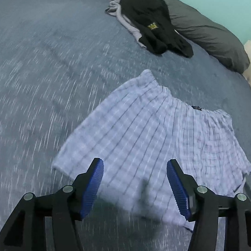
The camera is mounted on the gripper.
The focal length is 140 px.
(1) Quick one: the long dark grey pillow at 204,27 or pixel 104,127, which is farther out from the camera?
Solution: The long dark grey pillow at 204,27.
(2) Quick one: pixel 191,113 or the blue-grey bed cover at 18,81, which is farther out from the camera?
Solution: Pixel 191,113.
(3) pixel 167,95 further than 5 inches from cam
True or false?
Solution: True.
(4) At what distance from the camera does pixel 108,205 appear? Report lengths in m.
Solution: Approximately 0.144 metres.
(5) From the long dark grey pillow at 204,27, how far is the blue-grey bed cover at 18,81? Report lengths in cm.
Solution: Looks like 101.5 centimetres.
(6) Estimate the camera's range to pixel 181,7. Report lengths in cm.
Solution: Roughly 64.3 centimetres from the viewpoint.
